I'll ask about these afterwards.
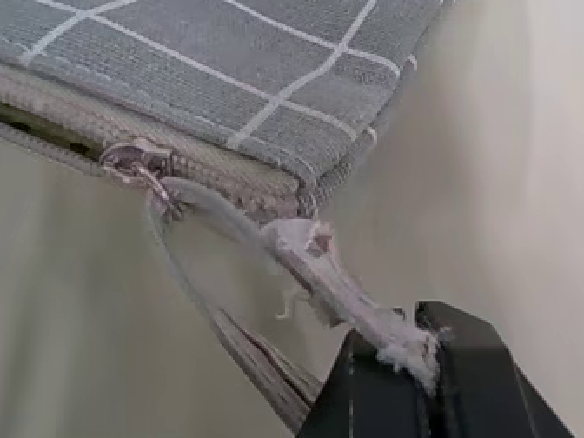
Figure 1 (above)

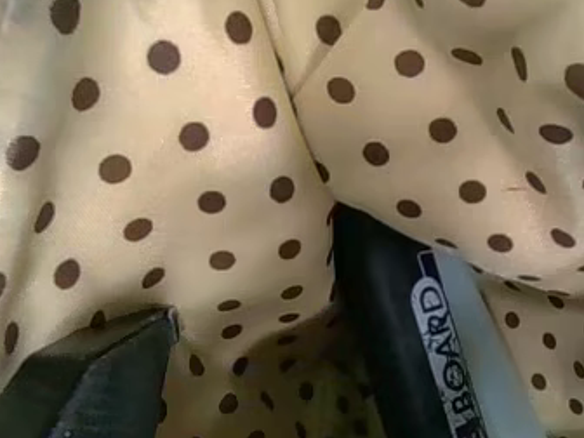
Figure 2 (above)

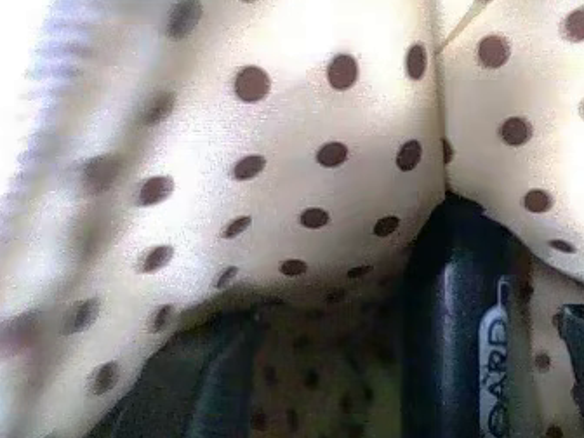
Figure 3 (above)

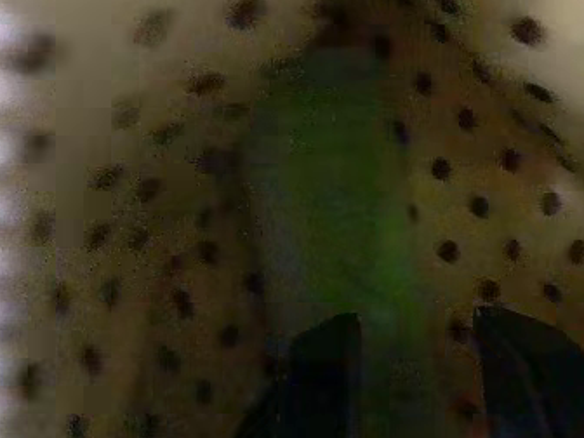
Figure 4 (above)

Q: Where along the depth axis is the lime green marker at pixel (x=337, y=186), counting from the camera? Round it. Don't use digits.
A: eleven centimetres
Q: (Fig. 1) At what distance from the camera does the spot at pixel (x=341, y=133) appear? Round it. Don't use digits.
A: eleven centimetres
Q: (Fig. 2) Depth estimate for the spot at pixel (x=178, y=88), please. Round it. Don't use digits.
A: nine centimetres
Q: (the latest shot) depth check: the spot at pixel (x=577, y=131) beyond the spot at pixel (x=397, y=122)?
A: no
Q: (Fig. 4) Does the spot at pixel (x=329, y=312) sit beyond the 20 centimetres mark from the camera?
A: no
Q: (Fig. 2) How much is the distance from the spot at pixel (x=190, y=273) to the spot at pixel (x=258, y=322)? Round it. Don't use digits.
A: two centimetres
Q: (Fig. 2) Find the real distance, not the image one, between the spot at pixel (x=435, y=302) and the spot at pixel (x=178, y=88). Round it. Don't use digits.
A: six centimetres
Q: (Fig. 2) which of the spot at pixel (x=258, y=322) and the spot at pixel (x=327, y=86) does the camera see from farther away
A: the spot at pixel (x=258, y=322)
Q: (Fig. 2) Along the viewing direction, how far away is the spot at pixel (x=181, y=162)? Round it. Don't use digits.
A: nine centimetres
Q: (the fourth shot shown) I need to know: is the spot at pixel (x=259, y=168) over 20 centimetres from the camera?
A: no
